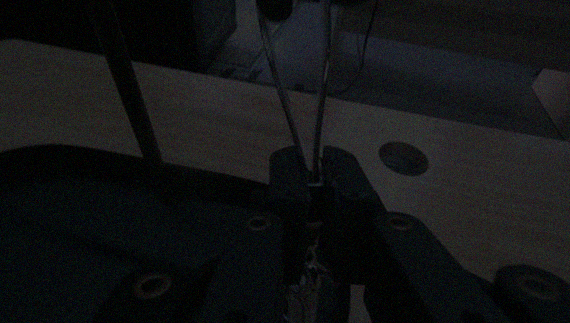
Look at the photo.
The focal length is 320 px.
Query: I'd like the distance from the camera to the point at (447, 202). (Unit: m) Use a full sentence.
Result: The estimated depth of the point at (447, 202) from the camera is 0.279 m.
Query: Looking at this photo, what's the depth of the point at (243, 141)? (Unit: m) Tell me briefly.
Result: The point at (243, 141) sits 0.318 m from the camera.
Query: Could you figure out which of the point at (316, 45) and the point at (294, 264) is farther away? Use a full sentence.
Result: When the point at (316, 45) and the point at (294, 264) are compared by camera distance, the farther is the point at (316, 45).
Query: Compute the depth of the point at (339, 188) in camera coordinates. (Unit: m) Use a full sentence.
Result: The point at (339, 188) has a depth from the camera of 0.083 m.
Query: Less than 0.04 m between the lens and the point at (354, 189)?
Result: No.
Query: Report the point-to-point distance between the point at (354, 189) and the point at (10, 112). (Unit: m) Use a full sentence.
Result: A straight line from the point at (354, 189) to the point at (10, 112) would be 0.397 m long.
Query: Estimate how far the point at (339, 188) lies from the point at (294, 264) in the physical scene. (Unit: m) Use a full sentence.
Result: Measured in 3D, the distance from the point at (294, 264) to the point at (339, 188) is 0.023 m.
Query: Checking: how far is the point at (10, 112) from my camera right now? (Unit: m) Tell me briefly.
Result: The depth at the point at (10, 112) is 0.328 m.
